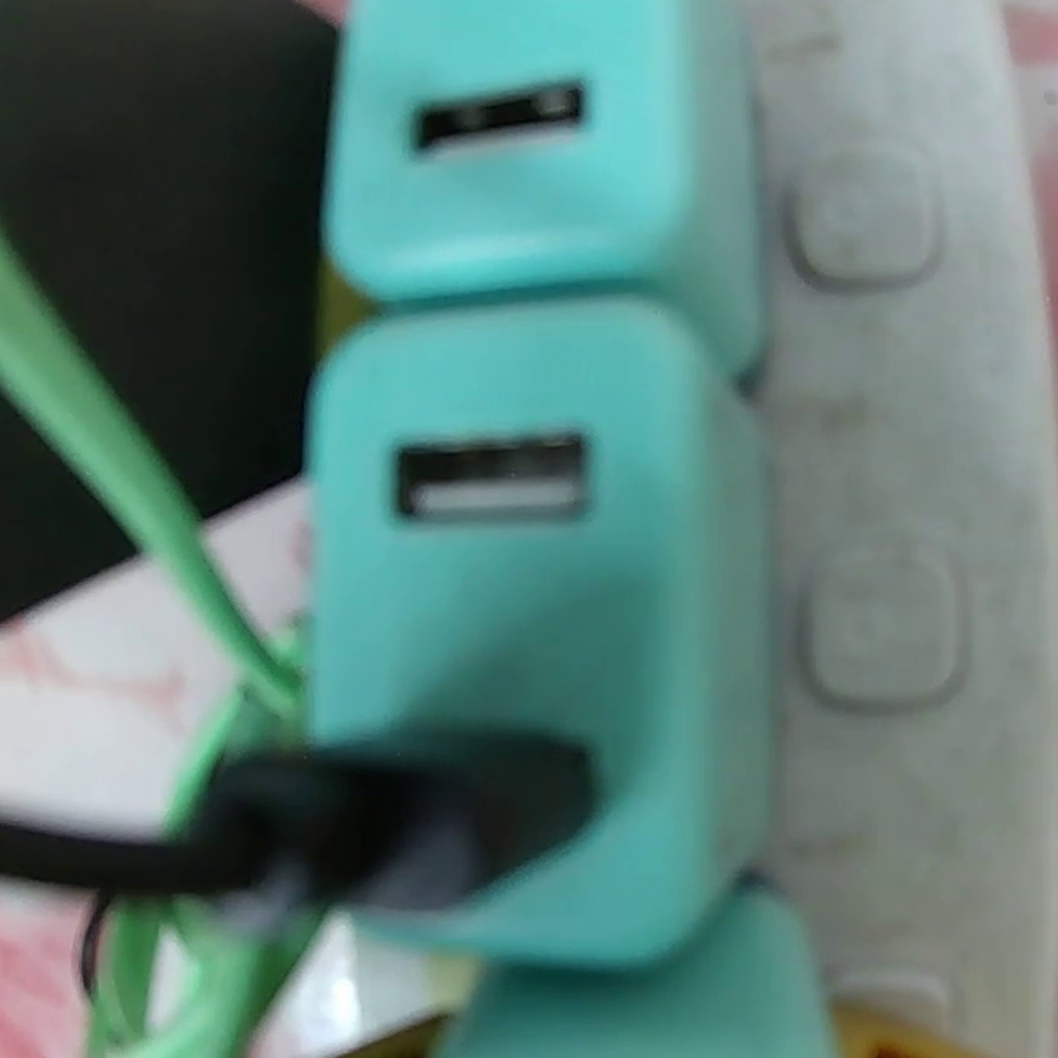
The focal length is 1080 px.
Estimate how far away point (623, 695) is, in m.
0.061
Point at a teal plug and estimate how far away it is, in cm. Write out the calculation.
Location: (540, 480)
Edge pixels: (542, 303), (542, 962)
Span in the image = 962 - 303 = 659 px
Physical span ~ 4.0 cm
Depth = focal length * physical span / span in the image = 1080 * 4.0 / 659 = 6.6 cm
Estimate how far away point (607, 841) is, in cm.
6.1
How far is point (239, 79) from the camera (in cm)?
6.9
